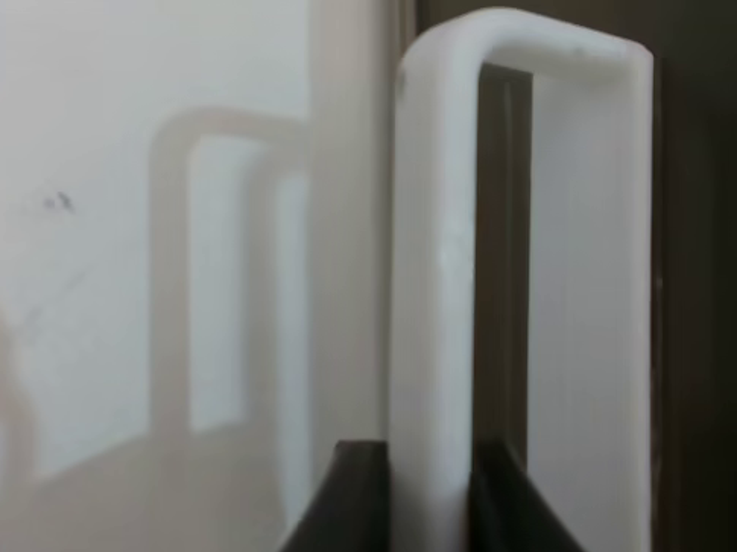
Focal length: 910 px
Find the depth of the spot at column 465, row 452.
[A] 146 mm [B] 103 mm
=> B
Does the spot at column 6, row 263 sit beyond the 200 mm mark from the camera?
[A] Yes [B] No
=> B
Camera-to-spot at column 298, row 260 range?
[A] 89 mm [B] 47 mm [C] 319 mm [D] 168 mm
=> D
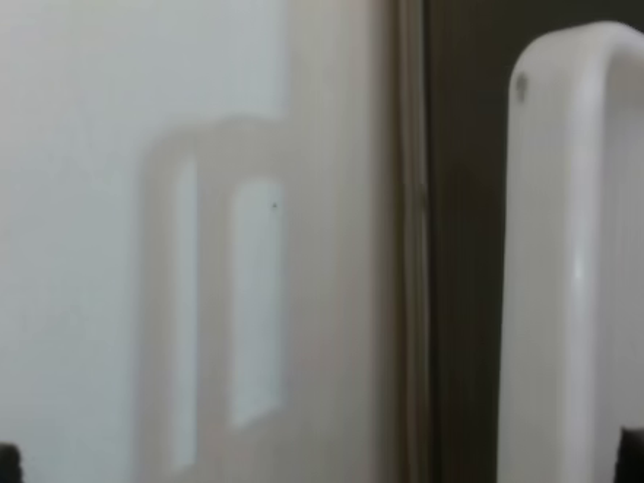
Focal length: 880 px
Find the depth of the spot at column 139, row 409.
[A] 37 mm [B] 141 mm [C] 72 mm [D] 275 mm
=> B
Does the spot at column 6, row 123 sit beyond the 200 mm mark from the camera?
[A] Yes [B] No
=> B
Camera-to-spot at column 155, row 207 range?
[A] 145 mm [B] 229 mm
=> A
